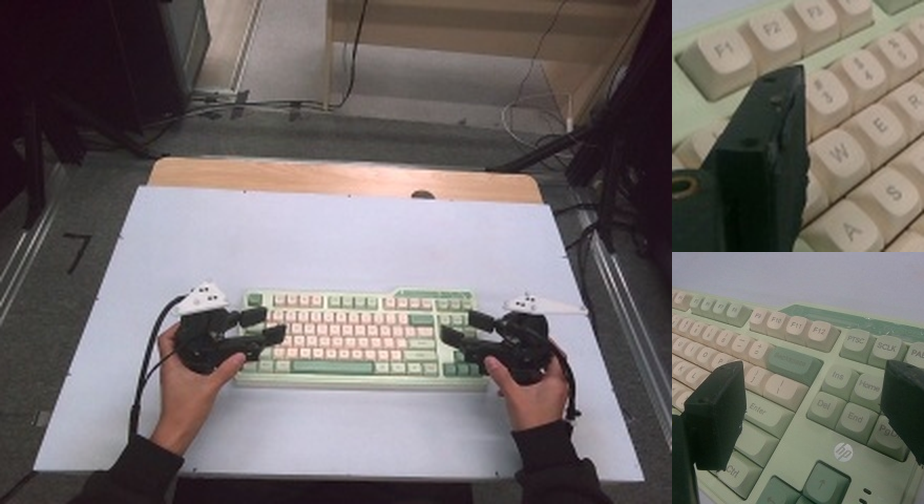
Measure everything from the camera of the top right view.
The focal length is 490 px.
1. nearer the camera? the surface at [713, 7] or the surface at [753, 77]
surface at [753, 77]
2. nearer the camera? the surface at [675, 21] or the surface at [764, 63]
surface at [764, 63]
3. nearer the camera? the surface at [907, 45] or the surface at [786, 130]
surface at [786, 130]
4. How far are the surface at [786, 130] and the surface at [675, 21] from each other, in m?
0.134
5. Using depth, how far is the surface at [713, 7] from the surface at [744, 137], in m?
0.147
